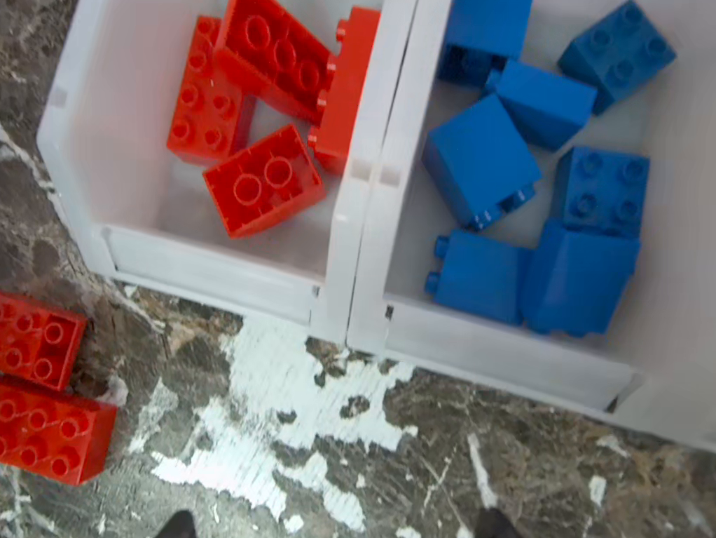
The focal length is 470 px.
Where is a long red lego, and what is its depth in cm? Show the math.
Pixel: (270, 54)
Edges: (242, 88), (299, 23)
Size in pixels = √((299 − 242)² + (88 − 23)²) = 86 px
Actual size ≈ 3.8 cm
Distance = focal length × actual size / size in pixels = 470 × 3.8 / 86 = 20.8 cm
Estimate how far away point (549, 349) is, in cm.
17.6
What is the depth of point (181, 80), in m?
0.233
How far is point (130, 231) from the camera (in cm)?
19.8
